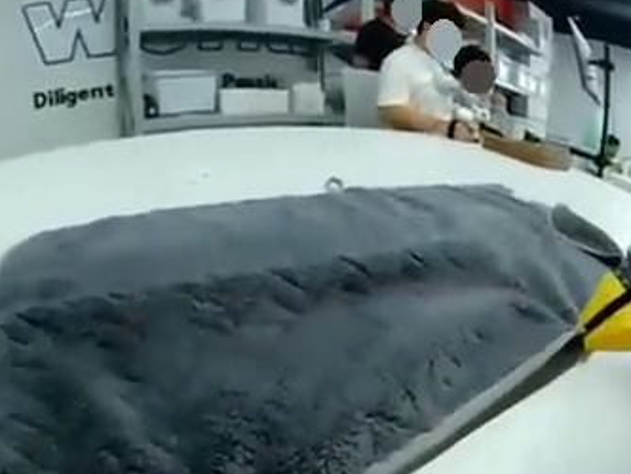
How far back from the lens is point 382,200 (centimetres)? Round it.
45 cm
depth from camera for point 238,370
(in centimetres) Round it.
16 cm
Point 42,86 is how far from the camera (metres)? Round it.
2.02 m
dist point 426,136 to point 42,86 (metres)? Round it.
2.23 m
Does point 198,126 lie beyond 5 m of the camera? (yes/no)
no
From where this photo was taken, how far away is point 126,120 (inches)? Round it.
93 in
